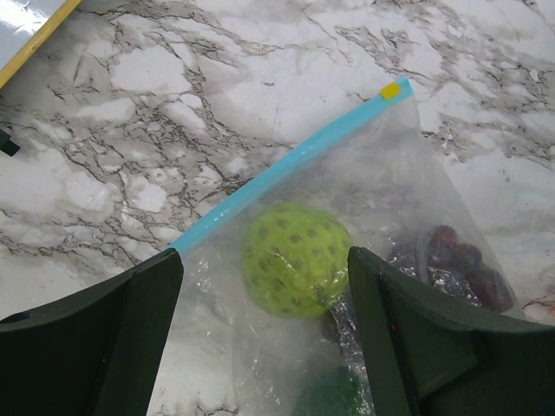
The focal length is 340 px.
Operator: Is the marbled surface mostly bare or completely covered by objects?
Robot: Not completely covered; much is bare
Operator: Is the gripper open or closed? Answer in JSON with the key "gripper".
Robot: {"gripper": "open"}
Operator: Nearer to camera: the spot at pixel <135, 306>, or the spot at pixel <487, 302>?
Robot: The spot at pixel <135, 306>
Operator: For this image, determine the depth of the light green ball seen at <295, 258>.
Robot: 0.187 m
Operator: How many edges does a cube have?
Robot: 12 edges
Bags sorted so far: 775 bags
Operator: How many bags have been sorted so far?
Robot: 775 bags
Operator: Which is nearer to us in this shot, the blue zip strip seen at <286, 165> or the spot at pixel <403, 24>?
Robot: The blue zip strip seen at <286, 165>
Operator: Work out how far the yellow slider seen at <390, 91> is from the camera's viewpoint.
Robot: 0.255 m
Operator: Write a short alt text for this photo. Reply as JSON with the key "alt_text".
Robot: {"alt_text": "A clear zip-top bag holding a green ball and other items lies on a marbled surface between two dark gripper fingers."}
